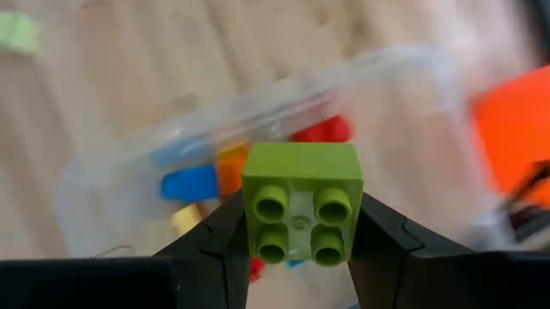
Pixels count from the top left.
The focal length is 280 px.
Query: What's the depth of the lime-green four-stud brick at pixel (x=300, y=201) in this frame? Answer in m. Digits only.
Result: 0.080
Query: What is the distance between the spot at pixel (x=124, y=183) and the spot at pixel (x=442, y=99), measured point to point? Answer in m. Digits only.
Result: 0.393
Query: What distance separates the spot at pixel (x=324, y=140) from the camera? Answer in m. Digits only.
Result: 0.293
Query: How do the spot at pixel (x=124, y=183) and the spot at pixel (x=495, y=61) compare, which is closer to the camera?
Result: spot at pixel (x=124, y=183)
Query: checking depth order, the spot at pixel (x=94, y=234) or the spot at pixel (x=442, y=99) nearer the camera?
Result: spot at pixel (x=94, y=234)
Query: Between the spot at pixel (x=313, y=28) and the spot at pixel (x=261, y=218), which is nearer the lens?
Result: spot at pixel (x=261, y=218)
